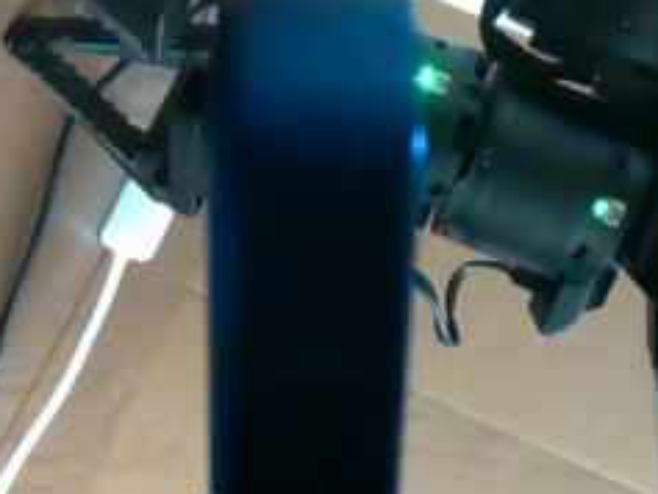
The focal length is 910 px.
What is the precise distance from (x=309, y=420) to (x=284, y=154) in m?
0.017

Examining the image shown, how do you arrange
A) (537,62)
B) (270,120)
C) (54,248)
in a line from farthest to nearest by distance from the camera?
1. (54,248)
2. (537,62)
3. (270,120)

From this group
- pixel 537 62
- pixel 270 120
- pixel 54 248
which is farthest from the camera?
pixel 54 248

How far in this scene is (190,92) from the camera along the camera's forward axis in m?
0.258

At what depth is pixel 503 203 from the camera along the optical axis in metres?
0.246

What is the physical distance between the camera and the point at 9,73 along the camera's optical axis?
32.9 centimetres

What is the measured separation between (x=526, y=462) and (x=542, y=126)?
77.3cm

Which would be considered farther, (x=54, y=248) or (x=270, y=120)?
(x=54, y=248)

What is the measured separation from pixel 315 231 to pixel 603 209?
0.673 feet

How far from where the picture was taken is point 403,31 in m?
0.055

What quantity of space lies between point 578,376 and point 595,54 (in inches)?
30.46

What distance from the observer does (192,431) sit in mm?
968

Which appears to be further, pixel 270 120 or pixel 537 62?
pixel 537 62

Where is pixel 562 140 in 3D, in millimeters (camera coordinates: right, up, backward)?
(62, 29, -244)

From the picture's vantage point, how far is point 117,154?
11.96 inches

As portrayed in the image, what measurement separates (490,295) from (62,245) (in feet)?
1.930

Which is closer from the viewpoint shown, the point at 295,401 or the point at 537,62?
the point at 295,401

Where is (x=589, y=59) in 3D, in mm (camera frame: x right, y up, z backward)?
(71, 51, -246)

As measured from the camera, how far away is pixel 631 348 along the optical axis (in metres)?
0.969

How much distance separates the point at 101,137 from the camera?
0.997 feet

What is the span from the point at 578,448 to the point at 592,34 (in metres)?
0.789

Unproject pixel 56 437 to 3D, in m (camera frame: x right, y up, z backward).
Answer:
(-0.207, -0.144, -0.681)

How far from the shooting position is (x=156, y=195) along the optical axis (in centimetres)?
30.8
